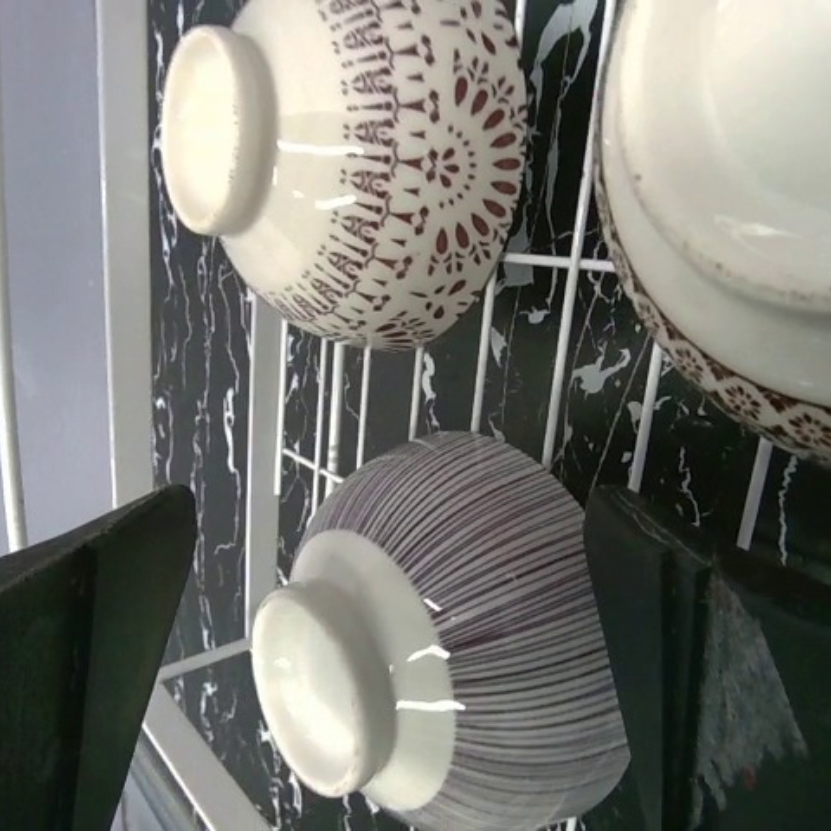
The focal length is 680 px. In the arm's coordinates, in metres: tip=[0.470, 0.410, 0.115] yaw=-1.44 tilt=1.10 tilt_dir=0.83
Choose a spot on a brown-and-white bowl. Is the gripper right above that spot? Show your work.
Brown-and-white bowl: pixel (343, 137)
Going straight down, the gripper lands at: (463, 484)
Offset right in the picture ≈ -0.020 m
Offset up in the picture ≈ 0.080 m
Picture right, in the arm's axes = (cos(yaw), sin(yaw)) = (cos(-1.44), sin(-1.44)) = (0.130, -0.991)
Picture up, in the arm's axes = (-sin(yaw), cos(yaw)) = (0.991, 0.130)
Move = offset right · picture right + offset up · picture up = -0.020 · (0.130, -0.991) + 0.080 · (0.991, 0.130) = (0.077, 0.030) m
Goal = tip + move = (0.470, 0.410) + (0.077, 0.030) = (0.547, 0.440) m
Length of the move = √(0.077² + 0.030²) = 0.083 m
Lined up (within 0.02 m)? 0.083 ≥ 0.02, so no
